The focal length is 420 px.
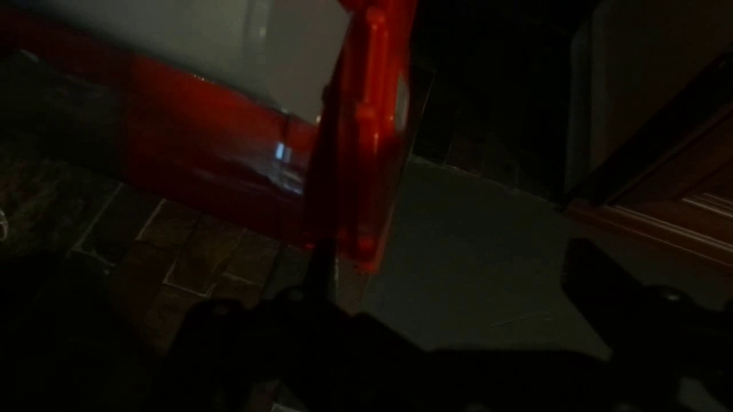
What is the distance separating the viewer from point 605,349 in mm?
465

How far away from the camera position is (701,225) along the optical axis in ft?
1.547

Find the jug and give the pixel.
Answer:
(212, 154)

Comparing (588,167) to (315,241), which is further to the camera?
(588,167)

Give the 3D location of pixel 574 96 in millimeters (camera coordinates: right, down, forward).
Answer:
(314, -171, 647)

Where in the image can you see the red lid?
(375, 137)

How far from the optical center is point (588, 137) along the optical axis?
56.5 centimetres

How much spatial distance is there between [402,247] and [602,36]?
1.558 ft

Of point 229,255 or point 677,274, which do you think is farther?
point 677,274

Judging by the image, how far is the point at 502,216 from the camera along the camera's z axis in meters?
0.529

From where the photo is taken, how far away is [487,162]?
1.855 feet

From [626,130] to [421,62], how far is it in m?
0.295

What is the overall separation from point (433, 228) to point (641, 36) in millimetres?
362

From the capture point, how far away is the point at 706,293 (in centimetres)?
51.9

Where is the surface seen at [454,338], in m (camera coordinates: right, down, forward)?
(0.090, 0.139, 0.447)

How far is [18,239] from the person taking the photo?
1.152 ft

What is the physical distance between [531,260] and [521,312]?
68 mm

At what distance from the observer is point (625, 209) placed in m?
0.487

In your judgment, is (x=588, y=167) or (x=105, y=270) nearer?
(x=105, y=270)
